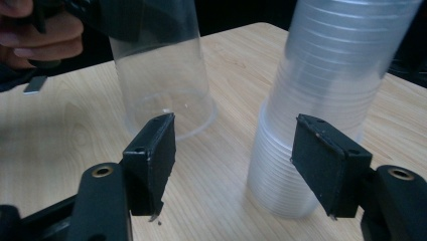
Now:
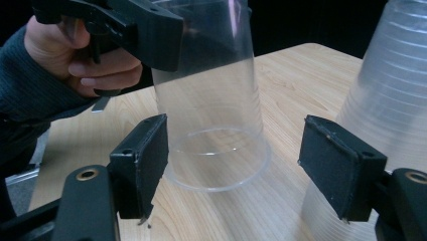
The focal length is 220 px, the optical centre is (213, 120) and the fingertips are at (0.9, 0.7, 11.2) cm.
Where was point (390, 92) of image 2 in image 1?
[312, 60]
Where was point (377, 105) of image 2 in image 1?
[301, 73]
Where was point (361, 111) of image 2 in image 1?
[288, 80]
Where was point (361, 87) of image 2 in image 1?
[288, 57]
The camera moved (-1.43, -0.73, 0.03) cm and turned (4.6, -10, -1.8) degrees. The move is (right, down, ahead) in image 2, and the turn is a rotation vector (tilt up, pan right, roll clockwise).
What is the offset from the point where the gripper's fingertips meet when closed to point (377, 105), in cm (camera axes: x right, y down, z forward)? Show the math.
Same point in image 1: (301, 73)
Lens distortion: small
Corrected for the turn = (301, 73) rotated by (-4.6, 10, 1.8) degrees = (349, 91)
Parallax in x = 349 - 377 = -28 px
Pixels from centre = 349 - 213 = 136 px
Depth = (focal length * move right - pixels from centre * move ahead) / parallax = (220 * (-1.43) - 136 * 0.03) / (-28) = (-314.6 - 4.08) / (-28) = -318.68 / (-28) = 11.4 cm
Right of the camera = (x - centre x) * depth / focal length = (377 - 213) * 11.4 / 220 = 8.5 cm
Down from the camera = (y - centre y) * depth / focal length = (105 - 120) * 11.4 / 220 = -0.8 cm
From the fingertips = (right, down, depth) - fingertips = (8.5, -0.8, 11.4) - (0.9, 0.7, 11.2) = (7.6, -1.5, 0.2) cm
Between the fingers? no
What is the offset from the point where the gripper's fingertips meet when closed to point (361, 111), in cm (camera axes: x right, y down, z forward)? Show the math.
Same point in image 1: (288, 80)
Lens distortion: small
Corrected for the turn = (288, 80) rotated by (-4.6, 10, 1.8) degrees = (334, 99)
Parallax in x = 334 - 361 = -27 px
Pixels from centre = 334 - 213 = 121 px
Depth = (focal length * move right - pixels from centre * move ahead) / parallax = (220 * (-1.43) - 121 * 0.03) / (-27) = (-314.6 - 3.63) / (-27) = -318.23 / (-27) = 11.8 cm
Right of the camera = (x - centre x) * depth / focal length = (361 - 213) * 11.8 / 220 = 7.9 cm
Down from the camera = (y - centre y) * depth / focal length = (111 - 120) * 11.8 / 220 = -0.5 cm
From the fingertips = (right, down, depth) - fingertips = (7.9, -0.5, 11.8) - (0.9, 0.7, 11.2) = (7.0, -1.2, 0.6) cm
Between the fingers? no
